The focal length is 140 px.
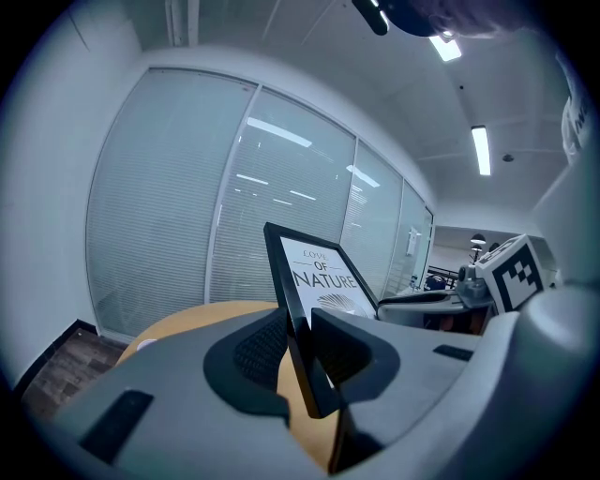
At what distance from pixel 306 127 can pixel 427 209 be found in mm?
3224

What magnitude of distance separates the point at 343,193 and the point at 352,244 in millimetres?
541

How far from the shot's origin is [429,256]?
2.82 meters

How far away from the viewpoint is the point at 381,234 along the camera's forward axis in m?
1.70

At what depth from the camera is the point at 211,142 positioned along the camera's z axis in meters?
0.78

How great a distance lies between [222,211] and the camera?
2.951ft

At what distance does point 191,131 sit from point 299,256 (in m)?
1.22

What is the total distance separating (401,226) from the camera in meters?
1.95

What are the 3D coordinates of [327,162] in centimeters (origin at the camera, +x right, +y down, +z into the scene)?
(25.5, -72.5, 122.0)

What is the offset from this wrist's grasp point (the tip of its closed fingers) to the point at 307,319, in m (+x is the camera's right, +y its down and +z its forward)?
(-0.002, 0.014, -0.001)

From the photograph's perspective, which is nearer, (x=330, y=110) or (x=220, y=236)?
(x=220, y=236)

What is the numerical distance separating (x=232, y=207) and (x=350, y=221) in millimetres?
1114

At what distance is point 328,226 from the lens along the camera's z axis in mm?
1310

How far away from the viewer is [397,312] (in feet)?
0.42

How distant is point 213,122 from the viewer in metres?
0.76

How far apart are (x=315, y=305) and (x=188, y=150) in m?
1.19

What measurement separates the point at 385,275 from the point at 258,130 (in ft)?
7.61

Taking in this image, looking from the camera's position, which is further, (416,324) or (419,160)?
(419,160)

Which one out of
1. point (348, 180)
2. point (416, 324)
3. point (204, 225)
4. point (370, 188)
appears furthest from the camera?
point (370, 188)

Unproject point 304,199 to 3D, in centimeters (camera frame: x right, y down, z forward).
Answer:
(3.2, -34.2, 116.5)

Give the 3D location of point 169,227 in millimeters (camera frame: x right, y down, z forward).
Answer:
(-874, -82, 741)

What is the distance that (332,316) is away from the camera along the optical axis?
86mm

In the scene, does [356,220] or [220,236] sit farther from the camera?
[356,220]

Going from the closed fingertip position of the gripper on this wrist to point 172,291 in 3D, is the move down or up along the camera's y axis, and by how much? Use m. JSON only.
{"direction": "down", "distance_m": 0.318}

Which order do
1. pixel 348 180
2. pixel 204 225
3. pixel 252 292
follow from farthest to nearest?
pixel 348 180
pixel 252 292
pixel 204 225

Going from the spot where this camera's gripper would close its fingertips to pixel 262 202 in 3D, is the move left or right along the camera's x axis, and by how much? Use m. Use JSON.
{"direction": "left", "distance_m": 0.294}

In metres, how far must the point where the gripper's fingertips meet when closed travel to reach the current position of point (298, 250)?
0.06
